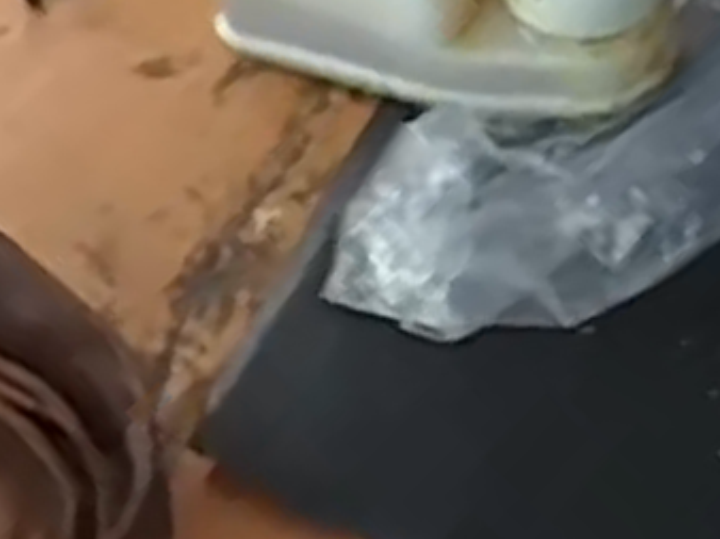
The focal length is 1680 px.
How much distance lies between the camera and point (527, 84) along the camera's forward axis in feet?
2.372

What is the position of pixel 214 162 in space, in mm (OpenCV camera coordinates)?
(-66, -48, 762)

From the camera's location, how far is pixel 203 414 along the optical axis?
703 mm

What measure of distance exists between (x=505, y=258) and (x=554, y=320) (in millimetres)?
33

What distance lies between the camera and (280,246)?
740 mm

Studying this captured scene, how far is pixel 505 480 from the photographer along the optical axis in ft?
2.235

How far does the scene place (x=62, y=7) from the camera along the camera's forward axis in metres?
0.787

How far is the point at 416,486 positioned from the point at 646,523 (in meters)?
0.094

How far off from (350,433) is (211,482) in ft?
0.195

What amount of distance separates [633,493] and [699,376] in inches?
2.32

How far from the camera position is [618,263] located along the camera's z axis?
0.705m

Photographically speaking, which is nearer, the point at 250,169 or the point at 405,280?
the point at 405,280

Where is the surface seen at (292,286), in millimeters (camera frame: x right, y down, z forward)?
(-28, 7, 714)

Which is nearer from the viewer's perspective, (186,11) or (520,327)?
(520,327)

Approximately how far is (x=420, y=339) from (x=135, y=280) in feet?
0.427

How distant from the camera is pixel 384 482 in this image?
68.3 centimetres

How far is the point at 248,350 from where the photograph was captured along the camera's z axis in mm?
713

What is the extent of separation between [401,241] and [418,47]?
8.5 cm

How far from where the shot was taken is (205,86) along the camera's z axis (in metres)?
0.775

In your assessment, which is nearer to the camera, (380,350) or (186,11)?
(380,350)

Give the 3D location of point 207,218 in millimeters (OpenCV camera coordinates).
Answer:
(-68, -23, 751)
